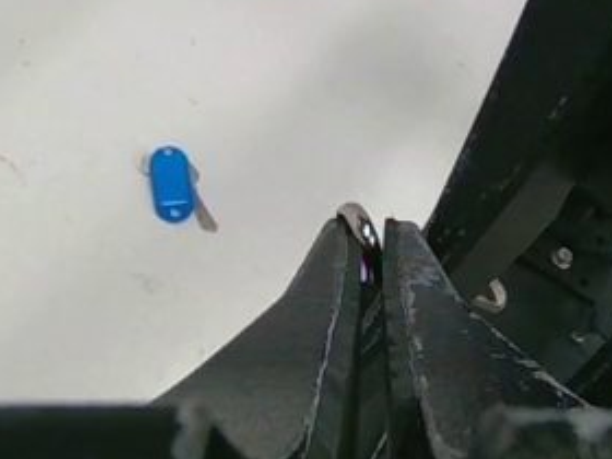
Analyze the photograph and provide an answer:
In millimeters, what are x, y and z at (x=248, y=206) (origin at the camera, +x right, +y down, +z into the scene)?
(-33, -15, 570)

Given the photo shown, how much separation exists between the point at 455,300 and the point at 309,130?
1.674ft

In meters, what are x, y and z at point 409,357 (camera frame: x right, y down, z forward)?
(0.010, 0.012, 0.092)

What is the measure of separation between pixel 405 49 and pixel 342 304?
591mm

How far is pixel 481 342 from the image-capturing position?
3.75 inches

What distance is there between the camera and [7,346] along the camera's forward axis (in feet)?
1.601

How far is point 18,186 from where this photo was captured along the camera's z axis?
0.535 metres

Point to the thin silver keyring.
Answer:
(357, 219)

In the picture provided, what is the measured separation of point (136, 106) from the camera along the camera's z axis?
1.919 feet

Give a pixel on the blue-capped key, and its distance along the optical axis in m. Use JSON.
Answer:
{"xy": [173, 184], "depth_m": 0.553}

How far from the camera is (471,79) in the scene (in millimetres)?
679

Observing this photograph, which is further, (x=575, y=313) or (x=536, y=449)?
(x=575, y=313)

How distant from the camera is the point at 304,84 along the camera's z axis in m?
0.634

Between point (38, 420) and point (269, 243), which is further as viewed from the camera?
point (269, 243)

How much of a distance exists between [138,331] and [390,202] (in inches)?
7.07

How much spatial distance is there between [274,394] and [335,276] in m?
0.034

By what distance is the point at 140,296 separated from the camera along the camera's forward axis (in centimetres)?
52.2

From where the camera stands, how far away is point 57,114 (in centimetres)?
56.7
